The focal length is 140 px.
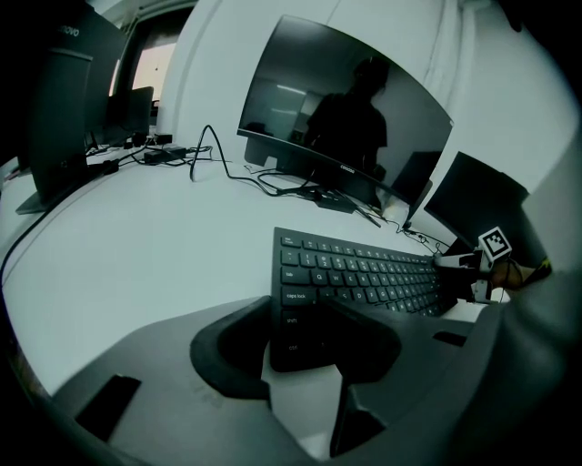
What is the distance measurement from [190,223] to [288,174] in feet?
1.214

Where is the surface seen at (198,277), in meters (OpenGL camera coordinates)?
(-0.086, -0.042, -0.108)

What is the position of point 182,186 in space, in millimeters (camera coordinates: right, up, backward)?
(-213, 88, -216)

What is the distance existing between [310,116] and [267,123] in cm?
10.5

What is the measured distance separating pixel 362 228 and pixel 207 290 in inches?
13.65

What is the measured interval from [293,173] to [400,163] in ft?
1.145

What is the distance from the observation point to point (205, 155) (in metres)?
0.397

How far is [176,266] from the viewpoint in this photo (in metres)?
0.106

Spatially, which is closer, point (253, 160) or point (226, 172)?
point (226, 172)

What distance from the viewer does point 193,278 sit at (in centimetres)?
10.4

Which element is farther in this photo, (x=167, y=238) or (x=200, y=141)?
(x=200, y=141)

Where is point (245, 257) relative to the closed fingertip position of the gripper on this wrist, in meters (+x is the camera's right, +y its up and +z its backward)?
(-0.061, 0.025, -0.036)

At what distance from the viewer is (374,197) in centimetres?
51.0

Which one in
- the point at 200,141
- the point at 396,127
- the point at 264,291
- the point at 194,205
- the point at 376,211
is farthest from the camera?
the point at 376,211

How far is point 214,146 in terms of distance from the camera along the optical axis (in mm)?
445

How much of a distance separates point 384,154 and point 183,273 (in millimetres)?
495

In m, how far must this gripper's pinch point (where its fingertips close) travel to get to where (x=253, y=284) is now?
0.047

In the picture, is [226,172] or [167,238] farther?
[226,172]

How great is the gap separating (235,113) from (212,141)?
0.462ft

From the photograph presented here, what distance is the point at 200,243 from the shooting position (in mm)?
138

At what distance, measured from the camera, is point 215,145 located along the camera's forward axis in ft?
1.455

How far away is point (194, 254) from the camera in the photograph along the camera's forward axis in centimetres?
12.4

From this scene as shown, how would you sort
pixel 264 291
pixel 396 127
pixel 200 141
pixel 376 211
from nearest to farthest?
pixel 264 291 → pixel 200 141 → pixel 396 127 → pixel 376 211

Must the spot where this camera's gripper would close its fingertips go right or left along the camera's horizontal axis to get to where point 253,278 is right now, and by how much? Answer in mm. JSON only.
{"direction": "left", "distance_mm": 47}

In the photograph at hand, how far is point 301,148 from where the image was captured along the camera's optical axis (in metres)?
0.320

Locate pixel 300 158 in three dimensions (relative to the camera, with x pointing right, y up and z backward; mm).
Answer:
(26, 238, -419)
